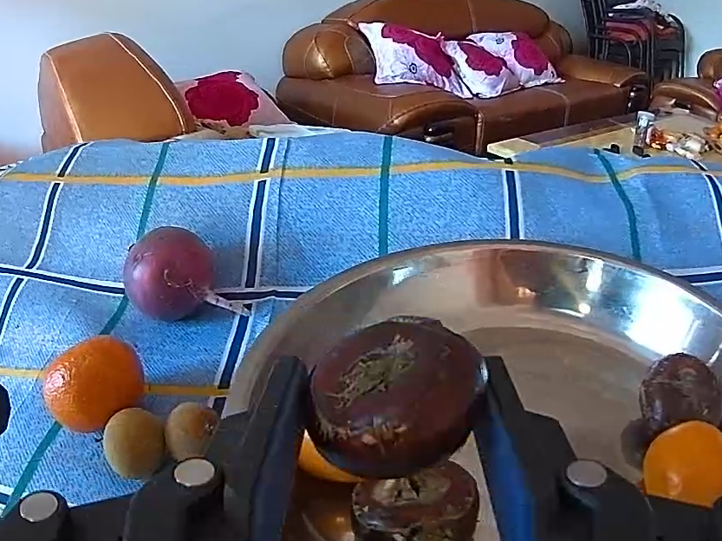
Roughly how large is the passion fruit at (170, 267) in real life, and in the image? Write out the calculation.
True size ≈ 5.2 cm
Edge pixels: (170, 226), (170, 322)
Size in the image = 322 - 226 = 96 px
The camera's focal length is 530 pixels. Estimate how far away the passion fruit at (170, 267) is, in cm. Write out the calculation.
Depth = focal length × true size / size in the image = 530 × 5.2 / 96 = 28.7 cm
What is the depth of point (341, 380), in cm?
10.6
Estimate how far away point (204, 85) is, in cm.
187.2
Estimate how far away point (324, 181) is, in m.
0.331
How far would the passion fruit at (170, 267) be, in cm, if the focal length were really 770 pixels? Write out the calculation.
Depth = focal length × true size / size in the image = 770 × 5.2 / 96 = 41.7 cm
